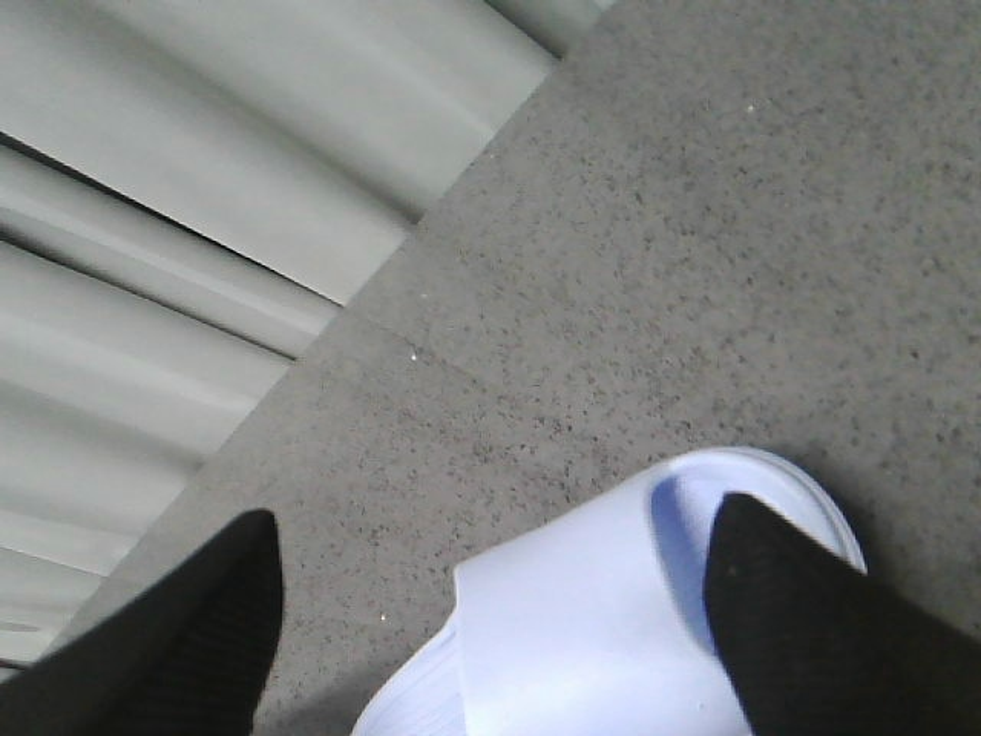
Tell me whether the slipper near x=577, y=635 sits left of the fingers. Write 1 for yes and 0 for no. 0
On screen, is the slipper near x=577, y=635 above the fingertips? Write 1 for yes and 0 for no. 0.
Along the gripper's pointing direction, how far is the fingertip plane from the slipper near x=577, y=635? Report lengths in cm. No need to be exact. That'd be 9 cm.
